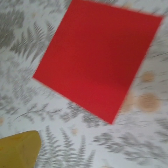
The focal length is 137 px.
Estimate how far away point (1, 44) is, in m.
0.33
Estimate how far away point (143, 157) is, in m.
0.19
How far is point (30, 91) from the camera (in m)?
0.27
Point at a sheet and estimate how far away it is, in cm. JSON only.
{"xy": [96, 60], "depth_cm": 23.9}
